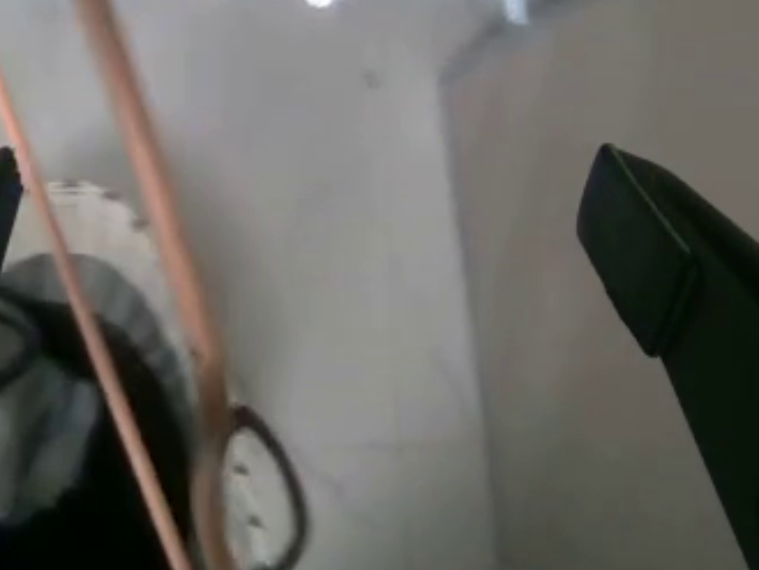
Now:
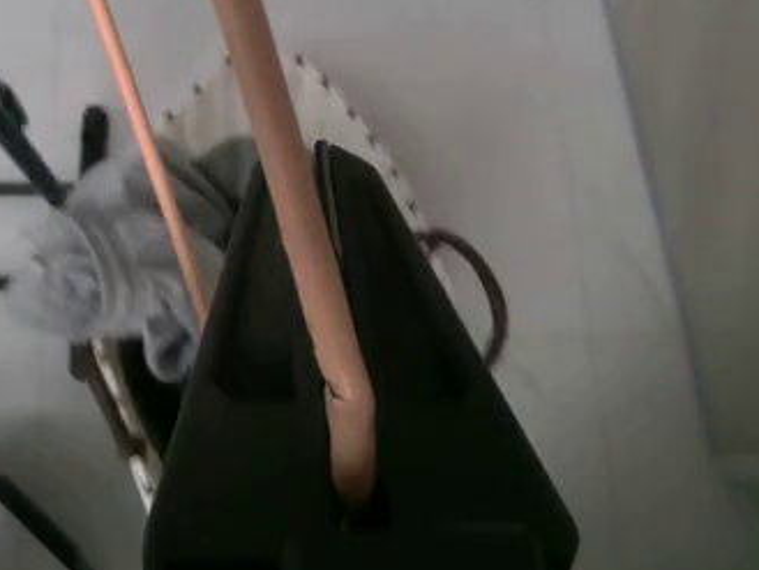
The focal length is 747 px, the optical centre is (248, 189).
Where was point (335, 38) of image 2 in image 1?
[171, 114]
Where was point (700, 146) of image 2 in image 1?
[516, 267]
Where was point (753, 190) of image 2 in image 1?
[559, 321]
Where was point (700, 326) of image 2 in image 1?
[500, 442]
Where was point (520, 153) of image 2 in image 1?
[348, 253]
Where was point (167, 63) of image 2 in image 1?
out of view
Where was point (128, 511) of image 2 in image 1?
out of view
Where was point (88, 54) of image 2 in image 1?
out of view
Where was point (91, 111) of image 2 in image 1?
out of view
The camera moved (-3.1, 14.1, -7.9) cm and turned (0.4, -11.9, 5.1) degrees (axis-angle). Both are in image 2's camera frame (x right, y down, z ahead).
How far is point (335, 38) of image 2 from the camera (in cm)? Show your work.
Match in image 1: (171, 114)
Lens distortion: small
With the camera's turn undone = (171, 114) rotated by (-0.4, 11.9, -5.1) degrees = (320, 120)
Disparity in y = 120 - 38 = 82 px
Pixels from centre = 120 - 189 = -69 px
Depth = (focal length * move down - pixels from centre * move ahead) / disparity = (747 * 14.1 - (-69) * (-7.9)) / 82 = (10532.7 - 545.1) / 82 = 9987.6 / 82 = 121.8 cm
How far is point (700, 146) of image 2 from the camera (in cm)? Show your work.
Match in image 1: (516, 267)
Lens distortion: small
With the camera's turn undone = (516, 267) rotated by (-0.4, 11.9, -5.1) degrees = (715, 247)
Disparity in y = 247 - 146 = 101 px
Pixels from centre = 247 - 189 = 58 px
Depth = (focal length * move down - pixels from centre * move ahead) / disparity = (747 * 14.1 - 58 * (-7.9)) / 101 = (10532.7 - (-458.2)) / 101 = 10990.9 / 101 = 108.8 cm
